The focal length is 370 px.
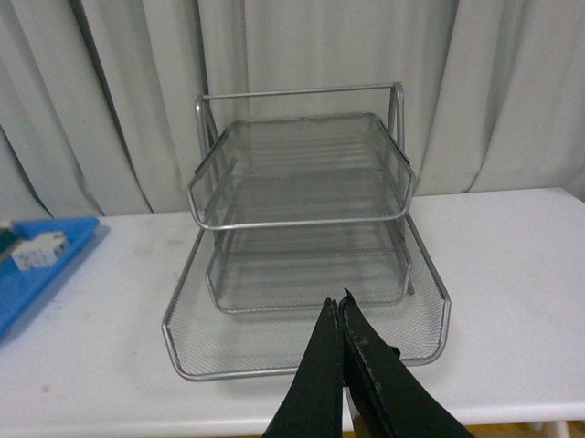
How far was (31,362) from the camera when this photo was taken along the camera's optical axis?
0.470m

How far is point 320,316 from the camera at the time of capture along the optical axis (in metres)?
0.088

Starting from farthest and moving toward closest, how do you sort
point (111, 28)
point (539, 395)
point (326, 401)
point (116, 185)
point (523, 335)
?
point (116, 185), point (111, 28), point (523, 335), point (539, 395), point (326, 401)

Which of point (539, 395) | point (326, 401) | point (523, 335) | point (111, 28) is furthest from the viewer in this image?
point (111, 28)

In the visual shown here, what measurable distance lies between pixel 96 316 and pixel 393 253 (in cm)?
46.6

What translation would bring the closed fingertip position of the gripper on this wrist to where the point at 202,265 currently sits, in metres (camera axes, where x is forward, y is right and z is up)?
(0.340, -0.117, -0.029)

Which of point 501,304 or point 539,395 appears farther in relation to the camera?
point 501,304

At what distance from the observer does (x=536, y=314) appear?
0.472 metres

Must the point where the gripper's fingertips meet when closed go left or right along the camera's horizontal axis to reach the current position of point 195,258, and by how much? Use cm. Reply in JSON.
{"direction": "left", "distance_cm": 12.2}

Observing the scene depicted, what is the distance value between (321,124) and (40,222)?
61.9 cm

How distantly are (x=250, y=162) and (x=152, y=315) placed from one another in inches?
12.68

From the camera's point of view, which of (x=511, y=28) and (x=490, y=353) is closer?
(x=490, y=353)

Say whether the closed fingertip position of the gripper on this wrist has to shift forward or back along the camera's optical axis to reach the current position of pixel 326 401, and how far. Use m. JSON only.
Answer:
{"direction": "back", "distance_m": 0.037}

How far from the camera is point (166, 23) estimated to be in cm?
56.1

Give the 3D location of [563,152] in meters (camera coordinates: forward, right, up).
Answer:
(0.690, 0.518, 0.136)

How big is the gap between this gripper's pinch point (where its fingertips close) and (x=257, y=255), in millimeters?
524

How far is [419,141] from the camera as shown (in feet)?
2.271

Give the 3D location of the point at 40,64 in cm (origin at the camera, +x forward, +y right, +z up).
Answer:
(59.9, -41.9, 26.5)

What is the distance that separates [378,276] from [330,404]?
1.664ft

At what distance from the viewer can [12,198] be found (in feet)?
2.501

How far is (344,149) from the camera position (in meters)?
0.679

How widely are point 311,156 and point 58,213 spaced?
56.7 cm

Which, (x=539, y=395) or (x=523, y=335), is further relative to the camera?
(x=523, y=335)

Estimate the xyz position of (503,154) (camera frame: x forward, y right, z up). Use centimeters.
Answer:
(69.3, 40.4, 13.2)

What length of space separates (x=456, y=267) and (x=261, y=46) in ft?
1.555

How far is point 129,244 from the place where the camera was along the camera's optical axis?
695mm

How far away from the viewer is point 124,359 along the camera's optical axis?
1.513 ft
